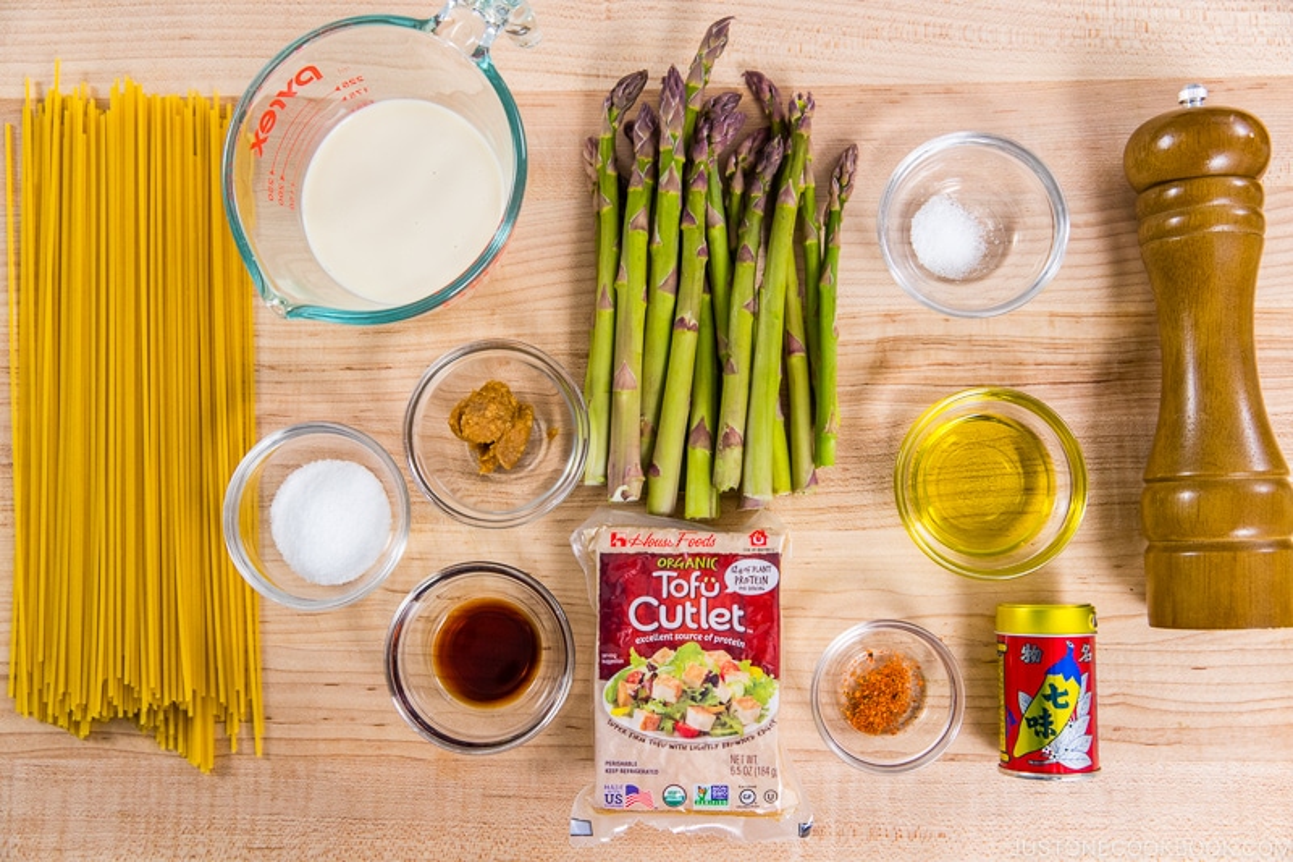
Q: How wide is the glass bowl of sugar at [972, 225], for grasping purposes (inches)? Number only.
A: 2.8
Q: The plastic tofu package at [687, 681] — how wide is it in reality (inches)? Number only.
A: 2.6
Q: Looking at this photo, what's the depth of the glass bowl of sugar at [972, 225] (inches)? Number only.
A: 18.1
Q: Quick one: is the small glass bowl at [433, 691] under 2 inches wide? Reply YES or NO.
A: NO
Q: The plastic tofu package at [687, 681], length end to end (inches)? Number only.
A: 4.4
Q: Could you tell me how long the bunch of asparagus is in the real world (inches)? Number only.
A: 7.1
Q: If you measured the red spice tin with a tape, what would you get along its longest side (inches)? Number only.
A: 2.4
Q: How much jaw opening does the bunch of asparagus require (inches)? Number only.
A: 3.4
